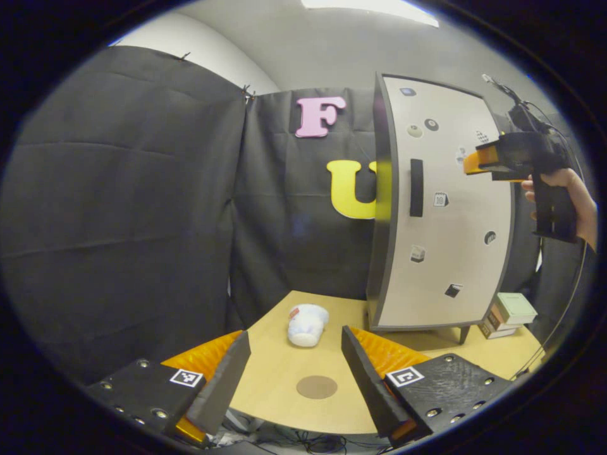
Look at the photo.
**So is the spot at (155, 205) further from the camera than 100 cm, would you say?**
No

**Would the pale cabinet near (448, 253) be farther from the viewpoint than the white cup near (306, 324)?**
No

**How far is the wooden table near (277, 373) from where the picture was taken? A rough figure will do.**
Approximately 42 cm

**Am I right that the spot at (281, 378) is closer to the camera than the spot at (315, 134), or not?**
Yes

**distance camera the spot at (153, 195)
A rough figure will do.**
Approximately 64 cm

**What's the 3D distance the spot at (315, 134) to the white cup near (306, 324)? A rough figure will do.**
Approximately 97 cm

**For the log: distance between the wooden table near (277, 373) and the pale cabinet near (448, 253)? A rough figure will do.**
Approximately 58 cm

